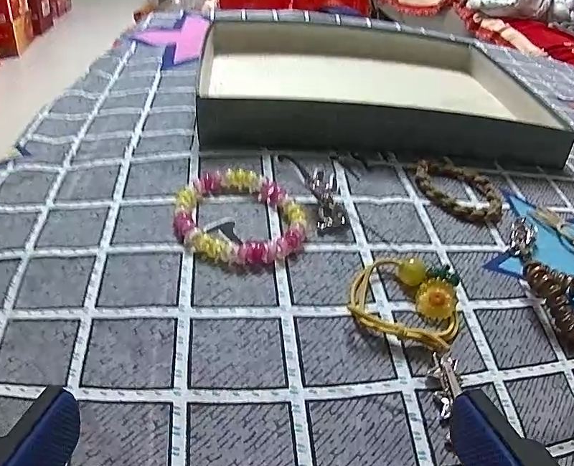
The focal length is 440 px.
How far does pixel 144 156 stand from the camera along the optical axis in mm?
272

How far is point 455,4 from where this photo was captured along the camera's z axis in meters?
1.805

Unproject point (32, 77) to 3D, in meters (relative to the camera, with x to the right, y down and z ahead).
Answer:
(-1.392, -0.897, 2.061)

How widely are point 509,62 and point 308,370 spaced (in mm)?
578

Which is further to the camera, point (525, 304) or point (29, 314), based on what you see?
point (525, 304)

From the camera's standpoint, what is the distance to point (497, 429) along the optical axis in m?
0.083

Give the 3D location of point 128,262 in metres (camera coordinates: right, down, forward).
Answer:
(-0.076, 0.014, 0.202)

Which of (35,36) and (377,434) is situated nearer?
(377,434)

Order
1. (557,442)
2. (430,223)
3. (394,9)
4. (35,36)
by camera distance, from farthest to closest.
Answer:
1. (35,36)
2. (394,9)
3. (430,223)
4. (557,442)

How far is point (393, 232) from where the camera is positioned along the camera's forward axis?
0.765ft

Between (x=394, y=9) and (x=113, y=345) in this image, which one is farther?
(x=394, y=9)

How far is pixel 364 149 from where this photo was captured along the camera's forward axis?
0.965ft

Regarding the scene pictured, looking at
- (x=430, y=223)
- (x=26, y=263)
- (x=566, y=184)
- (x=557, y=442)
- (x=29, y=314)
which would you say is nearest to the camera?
(x=557, y=442)

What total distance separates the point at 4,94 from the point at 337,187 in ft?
7.598

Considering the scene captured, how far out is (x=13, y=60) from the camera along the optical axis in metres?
2.282

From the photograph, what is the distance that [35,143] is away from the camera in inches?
11.17

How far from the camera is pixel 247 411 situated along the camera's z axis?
15.1 centimetres

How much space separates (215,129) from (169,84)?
0.123 meters

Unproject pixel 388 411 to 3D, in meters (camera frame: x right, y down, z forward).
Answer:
(0.039, 0.067, 0.154)

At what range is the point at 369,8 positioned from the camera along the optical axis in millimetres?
964

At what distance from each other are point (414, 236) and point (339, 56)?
28.7 cm

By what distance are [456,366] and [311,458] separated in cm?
7.5

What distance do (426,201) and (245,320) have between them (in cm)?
13.8
